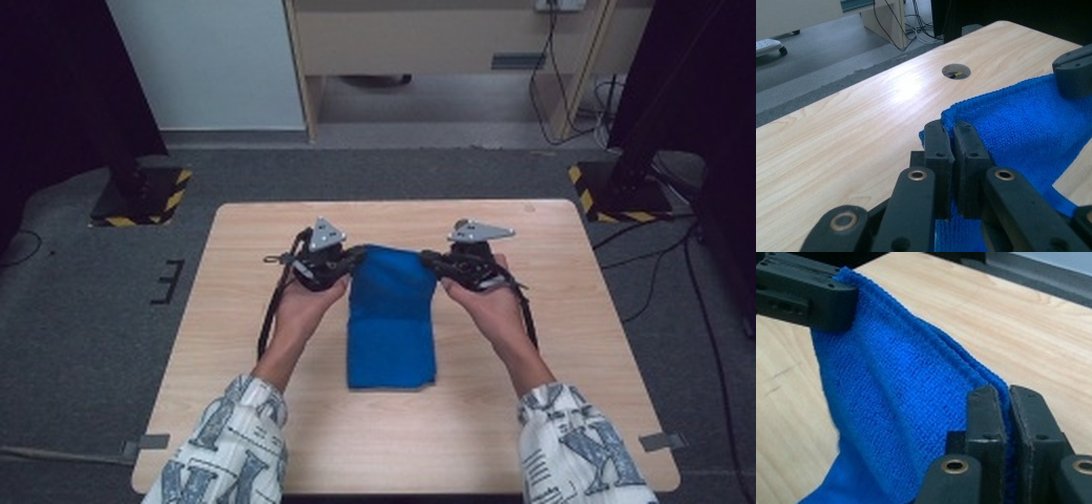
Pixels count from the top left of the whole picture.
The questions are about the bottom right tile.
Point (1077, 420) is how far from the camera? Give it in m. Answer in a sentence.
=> I'd say 0.250 m.
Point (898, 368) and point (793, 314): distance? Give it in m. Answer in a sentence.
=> The distance is about 0.055 m.
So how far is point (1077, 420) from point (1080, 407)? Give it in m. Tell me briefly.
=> Close to 0.016 m.
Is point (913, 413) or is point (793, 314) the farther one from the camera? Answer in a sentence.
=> Point (793, 314) lies farther out.
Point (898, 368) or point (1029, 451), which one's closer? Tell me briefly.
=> Looks like point (1029, 451).
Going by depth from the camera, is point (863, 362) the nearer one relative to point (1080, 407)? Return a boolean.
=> True
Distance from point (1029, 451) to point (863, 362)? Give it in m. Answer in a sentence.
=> They're about 0.105 m apart.
